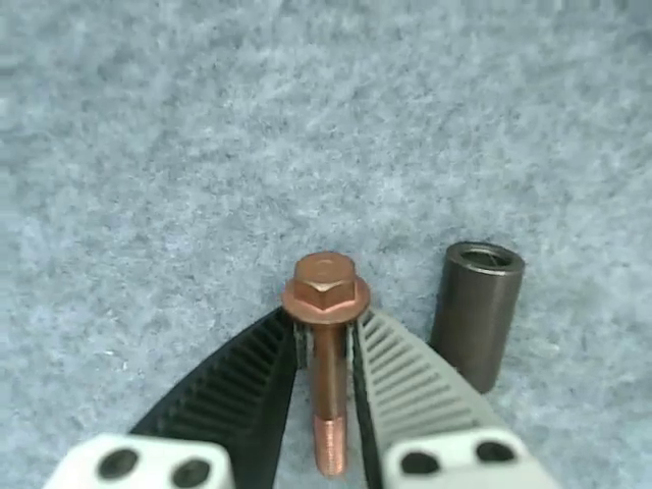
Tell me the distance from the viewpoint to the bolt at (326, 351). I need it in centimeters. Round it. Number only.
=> 11
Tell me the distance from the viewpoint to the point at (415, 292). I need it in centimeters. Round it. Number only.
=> 12
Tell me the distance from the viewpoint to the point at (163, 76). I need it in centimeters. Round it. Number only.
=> 11
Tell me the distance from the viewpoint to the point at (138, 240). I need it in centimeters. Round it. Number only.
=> 12
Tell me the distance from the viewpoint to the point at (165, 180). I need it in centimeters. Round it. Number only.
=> 12
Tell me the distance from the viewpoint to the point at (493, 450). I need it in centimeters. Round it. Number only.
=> 7
